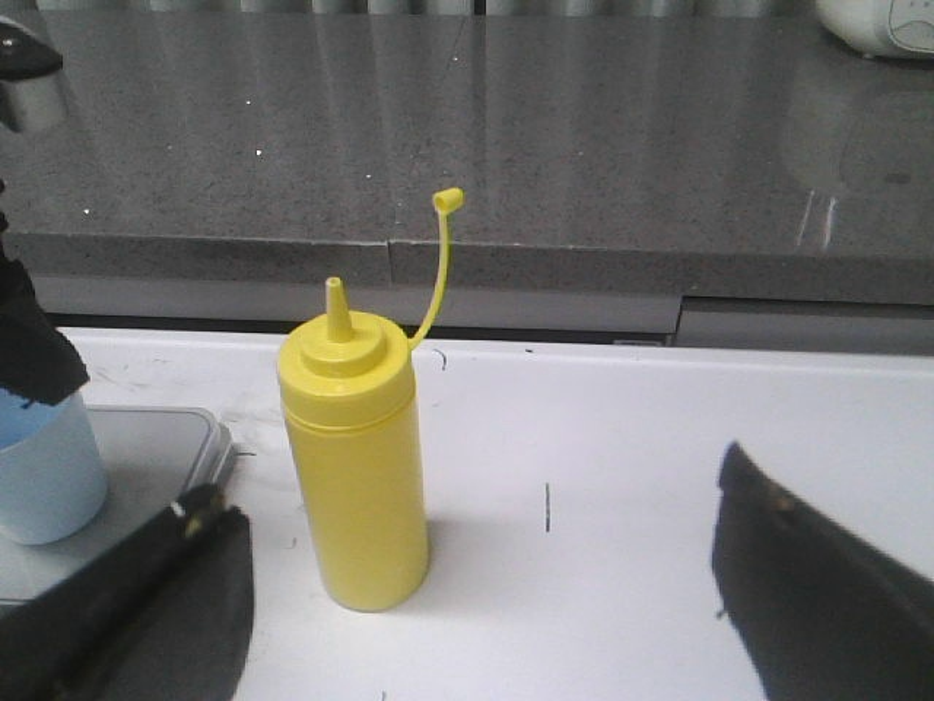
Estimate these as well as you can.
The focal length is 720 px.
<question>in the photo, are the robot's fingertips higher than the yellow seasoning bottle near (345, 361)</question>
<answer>no</answer>
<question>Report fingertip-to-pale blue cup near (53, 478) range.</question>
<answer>~12.4 inches</answer>
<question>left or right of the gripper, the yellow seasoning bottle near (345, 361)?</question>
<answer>left</answer>
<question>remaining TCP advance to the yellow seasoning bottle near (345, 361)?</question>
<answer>~7.1 inches</answer>
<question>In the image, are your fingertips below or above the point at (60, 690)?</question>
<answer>above</answer>
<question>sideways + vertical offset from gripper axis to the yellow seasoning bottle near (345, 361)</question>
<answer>2.1 inches left, 1.8 inches down</answer>
